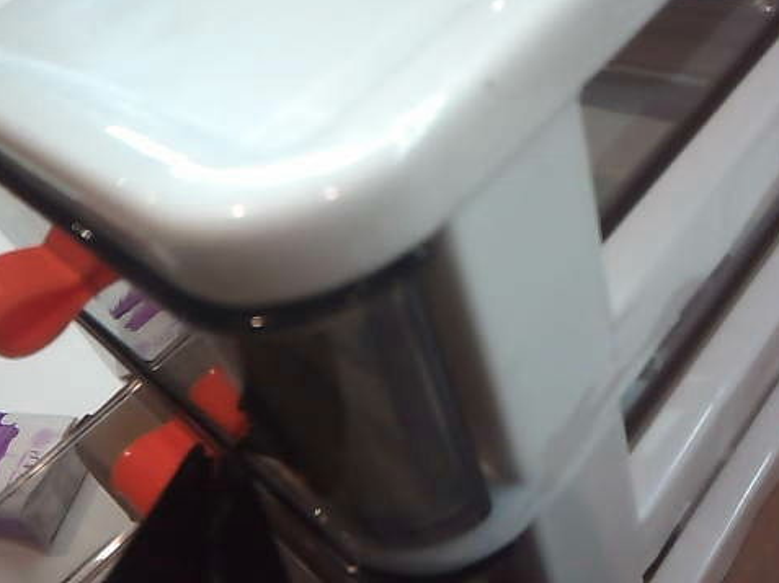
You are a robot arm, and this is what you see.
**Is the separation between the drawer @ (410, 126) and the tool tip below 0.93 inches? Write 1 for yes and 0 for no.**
0

